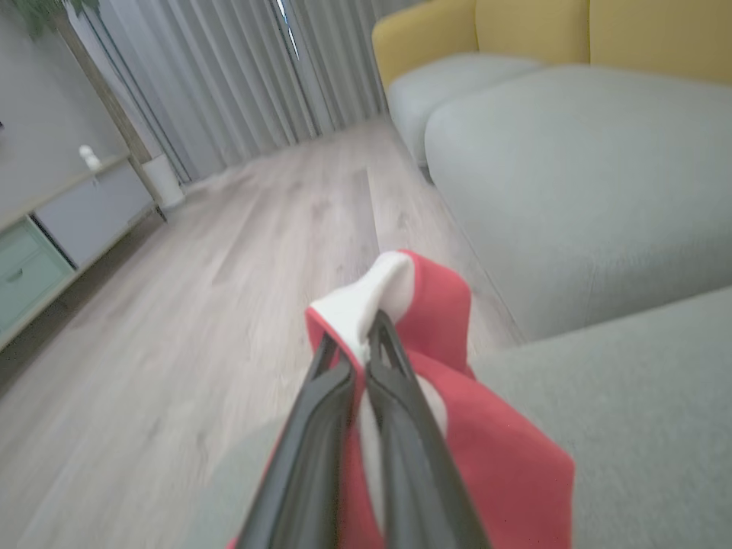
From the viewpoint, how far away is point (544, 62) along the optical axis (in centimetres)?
153.7

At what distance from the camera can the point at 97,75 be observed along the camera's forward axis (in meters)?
2.42

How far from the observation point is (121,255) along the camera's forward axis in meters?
2.28

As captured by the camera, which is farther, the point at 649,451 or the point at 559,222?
the point at 559,222

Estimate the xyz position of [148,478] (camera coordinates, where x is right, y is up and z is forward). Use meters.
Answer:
(-0.500, -0.469, 0.811)

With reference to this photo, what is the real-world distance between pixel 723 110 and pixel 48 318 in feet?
8.43

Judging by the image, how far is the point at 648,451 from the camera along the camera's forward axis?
232mm

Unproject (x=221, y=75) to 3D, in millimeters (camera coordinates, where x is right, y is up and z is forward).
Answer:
(-1193, 1642, 3092)

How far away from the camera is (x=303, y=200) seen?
2049 millimetres

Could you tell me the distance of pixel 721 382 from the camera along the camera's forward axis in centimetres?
25.4

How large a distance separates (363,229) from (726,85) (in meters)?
1.10

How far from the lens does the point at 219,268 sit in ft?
5.40

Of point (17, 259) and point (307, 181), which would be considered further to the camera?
point (307, 181)

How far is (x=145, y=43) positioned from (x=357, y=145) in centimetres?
195.0

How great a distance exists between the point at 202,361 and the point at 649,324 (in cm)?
111.5

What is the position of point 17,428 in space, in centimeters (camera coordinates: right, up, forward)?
(-112.7, -49.6, 111.6)

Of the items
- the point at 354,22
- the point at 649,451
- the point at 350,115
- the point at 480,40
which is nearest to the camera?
the point at 649,451

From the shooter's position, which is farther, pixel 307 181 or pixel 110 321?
pixel 307 181

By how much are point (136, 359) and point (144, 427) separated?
36.6cm

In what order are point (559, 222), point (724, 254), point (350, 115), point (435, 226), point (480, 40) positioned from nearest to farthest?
point (724, 254) < point (559, 222) < point (435, 226) < point (480, 40) < point (350, 115)

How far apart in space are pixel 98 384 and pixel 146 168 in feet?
6.35

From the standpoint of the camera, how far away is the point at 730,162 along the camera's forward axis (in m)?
0.50

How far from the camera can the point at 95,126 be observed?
2.60 meters
